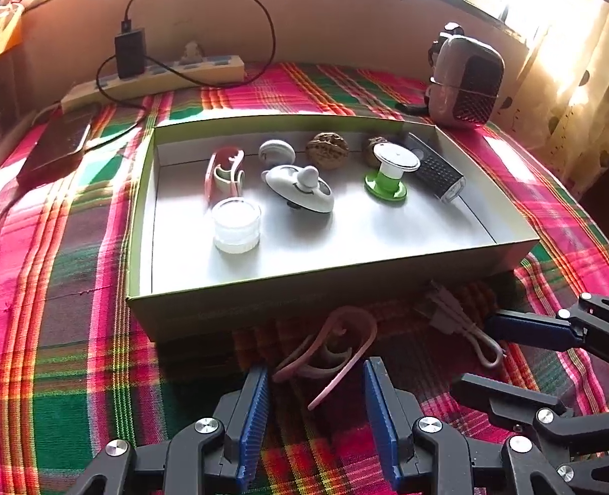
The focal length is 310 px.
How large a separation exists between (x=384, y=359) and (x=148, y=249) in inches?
5.22

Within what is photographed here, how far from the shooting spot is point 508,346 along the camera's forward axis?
0.15m

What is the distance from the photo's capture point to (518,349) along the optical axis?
0.15 m

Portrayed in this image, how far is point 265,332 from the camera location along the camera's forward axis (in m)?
0.14

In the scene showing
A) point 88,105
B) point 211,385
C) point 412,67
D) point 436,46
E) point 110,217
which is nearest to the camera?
point 211,385

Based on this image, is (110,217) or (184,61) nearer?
(110,217)

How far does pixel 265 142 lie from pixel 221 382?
0.16m

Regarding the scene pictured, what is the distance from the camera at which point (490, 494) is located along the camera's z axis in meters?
0.05

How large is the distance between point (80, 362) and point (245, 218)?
0.372ft

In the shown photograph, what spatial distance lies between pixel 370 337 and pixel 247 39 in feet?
1.66

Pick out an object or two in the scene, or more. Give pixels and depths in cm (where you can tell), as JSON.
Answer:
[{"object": "open box", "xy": [316, 283], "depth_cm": 12.5}, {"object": "plaid cloth", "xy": [42, 348]}]

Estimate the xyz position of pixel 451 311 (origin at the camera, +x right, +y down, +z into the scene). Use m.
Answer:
(0.079, 0.033, 0.150)

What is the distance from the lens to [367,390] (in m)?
0.10

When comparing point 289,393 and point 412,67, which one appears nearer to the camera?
point 289,393

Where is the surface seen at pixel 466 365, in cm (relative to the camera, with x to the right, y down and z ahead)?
(8.6, 6.0, 13.8)

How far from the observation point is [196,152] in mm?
214

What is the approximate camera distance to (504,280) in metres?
0.18

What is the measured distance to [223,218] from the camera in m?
0.16
